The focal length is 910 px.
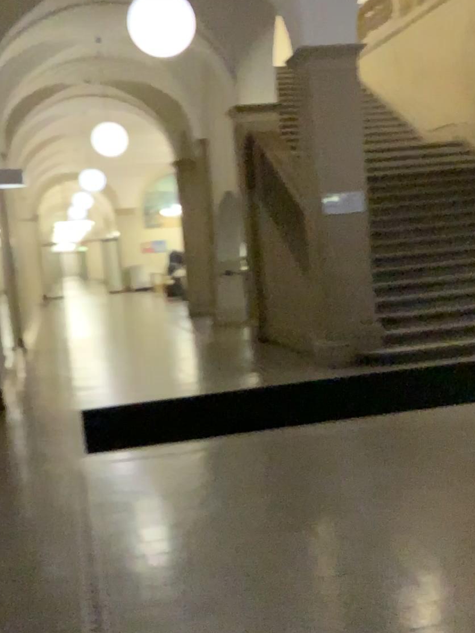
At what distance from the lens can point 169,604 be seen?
3.52m

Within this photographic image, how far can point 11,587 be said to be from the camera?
386 centimetres

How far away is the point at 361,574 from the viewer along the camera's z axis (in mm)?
3685

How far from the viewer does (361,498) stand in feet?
16.0
